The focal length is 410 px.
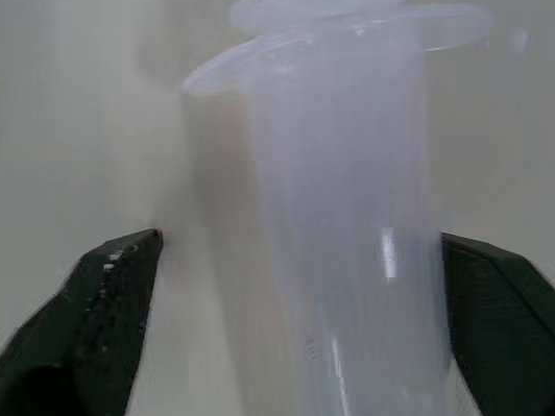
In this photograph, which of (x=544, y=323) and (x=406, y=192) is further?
(x=406, y=192)

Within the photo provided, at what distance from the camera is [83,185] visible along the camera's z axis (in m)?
0.09

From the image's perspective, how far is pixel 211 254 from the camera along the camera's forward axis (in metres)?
0.10

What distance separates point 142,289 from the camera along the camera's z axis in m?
0.09

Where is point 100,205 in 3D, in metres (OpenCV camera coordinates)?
(-0.042, 0.000, 0.095)

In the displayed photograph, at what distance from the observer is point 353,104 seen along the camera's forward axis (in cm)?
7.8

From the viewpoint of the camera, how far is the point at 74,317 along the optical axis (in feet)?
0.20

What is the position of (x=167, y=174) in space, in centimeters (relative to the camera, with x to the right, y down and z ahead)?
(-2.6, -0.8, 9.8)

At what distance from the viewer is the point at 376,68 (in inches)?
3.08

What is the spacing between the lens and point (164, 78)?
9.6cm

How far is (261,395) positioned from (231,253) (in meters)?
0.04

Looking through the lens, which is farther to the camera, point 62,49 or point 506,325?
point 62,49

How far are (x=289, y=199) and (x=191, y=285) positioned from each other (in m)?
0.04

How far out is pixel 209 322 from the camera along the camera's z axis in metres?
0.10

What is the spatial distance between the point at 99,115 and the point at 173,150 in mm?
19

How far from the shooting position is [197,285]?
10.1 centimetres

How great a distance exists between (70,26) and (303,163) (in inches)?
2.47

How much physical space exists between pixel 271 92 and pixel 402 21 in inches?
1.10

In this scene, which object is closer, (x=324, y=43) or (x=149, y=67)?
(x=324, y=43)

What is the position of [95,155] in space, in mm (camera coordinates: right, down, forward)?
(-43, -12, 94)

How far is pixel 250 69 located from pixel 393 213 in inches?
1.62
